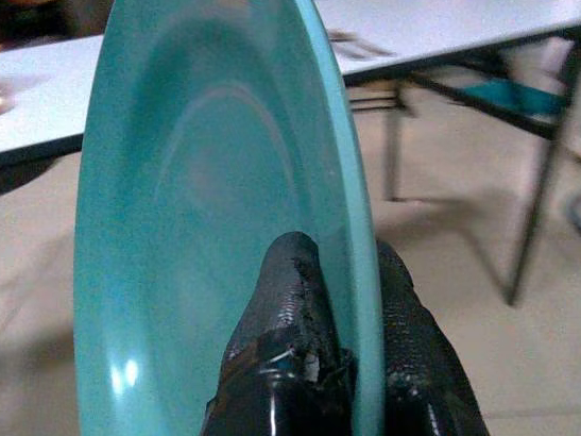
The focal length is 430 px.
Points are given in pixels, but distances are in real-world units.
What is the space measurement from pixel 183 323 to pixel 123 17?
110 millimetres

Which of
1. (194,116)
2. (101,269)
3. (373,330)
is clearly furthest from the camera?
(101,269)

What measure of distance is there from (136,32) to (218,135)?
50mm

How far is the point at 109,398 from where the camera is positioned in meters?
0.19

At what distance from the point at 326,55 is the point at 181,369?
0.14 metres

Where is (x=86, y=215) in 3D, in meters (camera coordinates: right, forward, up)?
(-0.093, 0.198, 0.001)

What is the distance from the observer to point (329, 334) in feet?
0.20

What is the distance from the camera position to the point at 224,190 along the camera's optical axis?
0.13 meters

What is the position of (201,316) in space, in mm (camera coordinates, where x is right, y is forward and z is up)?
(-31, 151, -34)

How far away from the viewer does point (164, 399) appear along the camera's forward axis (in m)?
0.17

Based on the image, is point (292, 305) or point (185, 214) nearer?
point (292, 305)

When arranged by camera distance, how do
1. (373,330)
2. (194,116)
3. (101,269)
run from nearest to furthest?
(373,330) → (194,116) → (101,269)

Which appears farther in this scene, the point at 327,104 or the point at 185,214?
the point at 185,214

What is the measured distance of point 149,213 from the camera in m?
0.19

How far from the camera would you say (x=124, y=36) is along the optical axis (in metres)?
0.15

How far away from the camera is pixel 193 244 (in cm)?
15.3

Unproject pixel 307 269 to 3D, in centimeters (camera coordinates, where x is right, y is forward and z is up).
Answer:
(0.3, 7.4, -0.9)

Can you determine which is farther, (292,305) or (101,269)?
(101,269)

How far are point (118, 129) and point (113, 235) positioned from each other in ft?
0.16

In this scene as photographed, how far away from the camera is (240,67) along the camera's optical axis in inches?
4.54

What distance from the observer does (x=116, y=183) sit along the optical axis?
0.19m

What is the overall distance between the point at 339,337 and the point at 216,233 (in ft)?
0.27

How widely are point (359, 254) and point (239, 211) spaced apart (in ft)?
0.23
